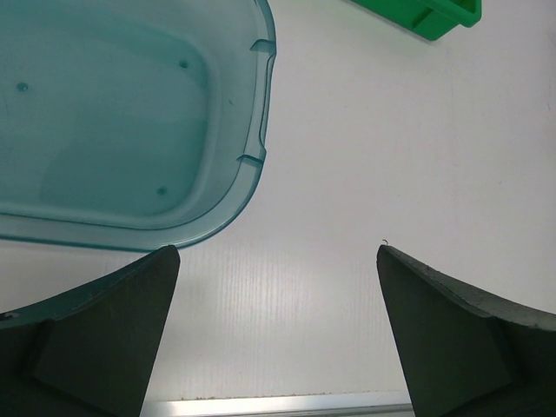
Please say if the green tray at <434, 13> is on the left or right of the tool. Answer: Right
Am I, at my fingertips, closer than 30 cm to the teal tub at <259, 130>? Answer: Yes
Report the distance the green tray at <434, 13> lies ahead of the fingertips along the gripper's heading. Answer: 37.4 cm
